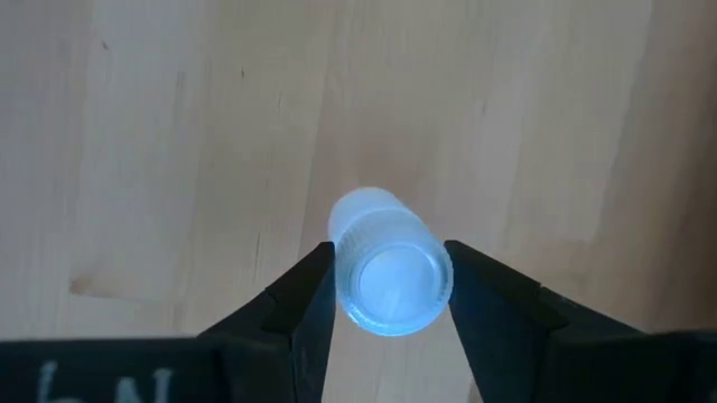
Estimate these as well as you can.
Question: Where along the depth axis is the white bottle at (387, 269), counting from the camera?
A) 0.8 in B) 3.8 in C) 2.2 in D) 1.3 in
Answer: B

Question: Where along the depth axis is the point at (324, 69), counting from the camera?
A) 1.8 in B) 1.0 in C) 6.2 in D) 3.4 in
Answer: C

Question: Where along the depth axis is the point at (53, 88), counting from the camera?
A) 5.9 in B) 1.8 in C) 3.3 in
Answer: A

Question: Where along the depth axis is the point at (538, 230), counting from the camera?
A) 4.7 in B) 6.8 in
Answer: B

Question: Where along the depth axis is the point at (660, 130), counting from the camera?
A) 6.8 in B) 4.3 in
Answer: A

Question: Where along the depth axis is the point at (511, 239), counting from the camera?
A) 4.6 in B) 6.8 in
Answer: B

